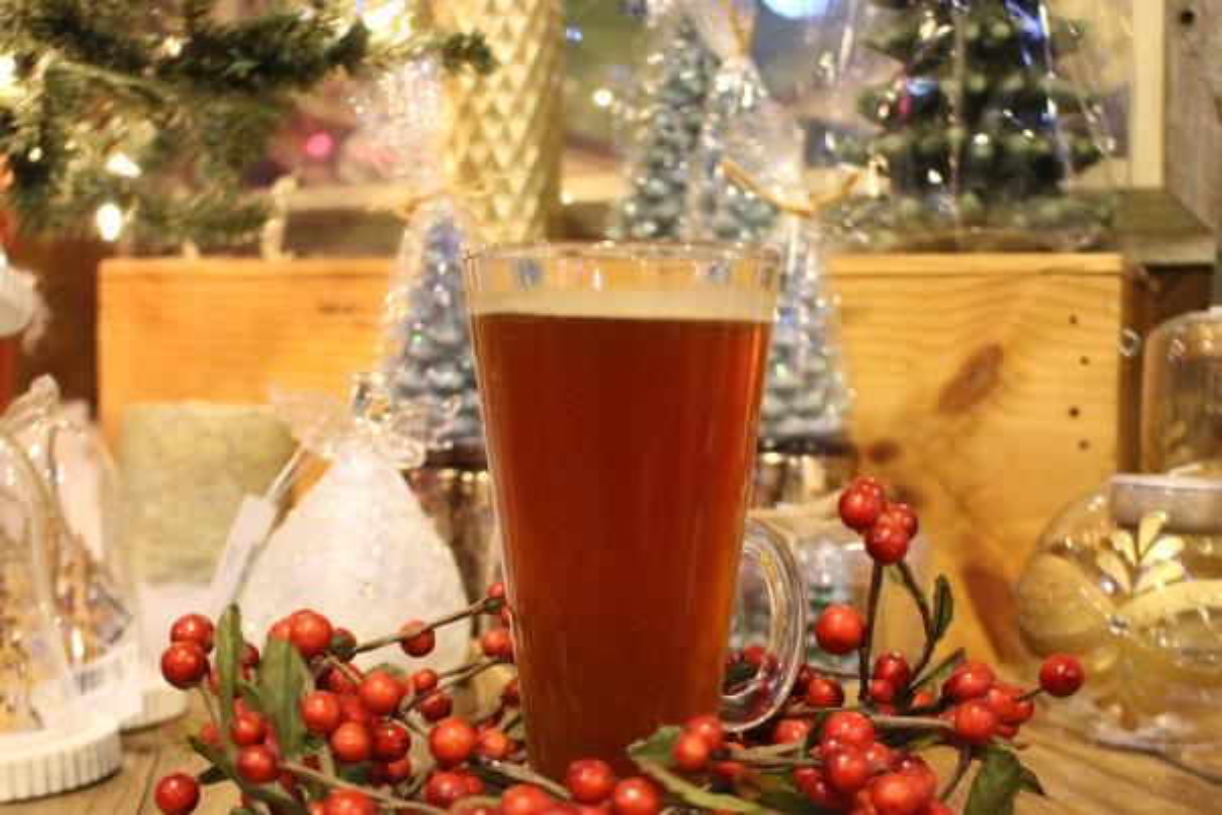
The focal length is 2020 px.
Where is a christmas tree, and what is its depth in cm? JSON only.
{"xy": [438, 328], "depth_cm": 85.0}
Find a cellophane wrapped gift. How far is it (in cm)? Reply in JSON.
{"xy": [423, 247], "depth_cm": 86.1}
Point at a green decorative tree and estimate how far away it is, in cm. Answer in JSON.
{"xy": [666, 130], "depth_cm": 88.8}
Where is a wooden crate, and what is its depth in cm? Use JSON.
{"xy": [909, 336], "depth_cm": 85.8}
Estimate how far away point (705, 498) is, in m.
0.549
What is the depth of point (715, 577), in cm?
55.6
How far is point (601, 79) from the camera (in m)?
1.024
